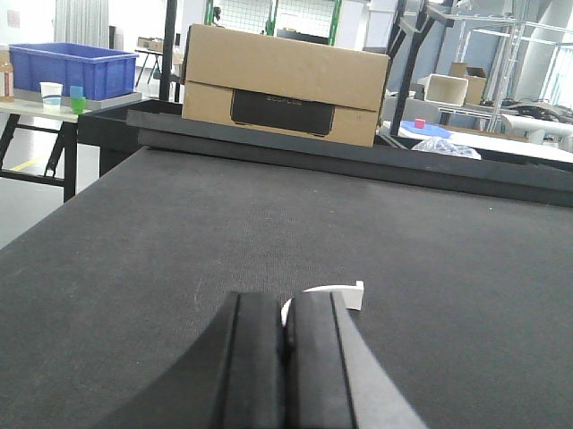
<question>Does the cardboard box near [247, 80] measure less than 0.34 feet from side to side? Write 1 for yes and 0 for no.</question>
<answer>0</answer>
<question>How far back from the lens is the blue bin near [102, 71]?</question>
<answer>About 5.4 feet.</answer>
<question>I'm curious how long the cardboard box near [247, 80] is.</question>
<answer>Estimated 1.5 feet.</answer>
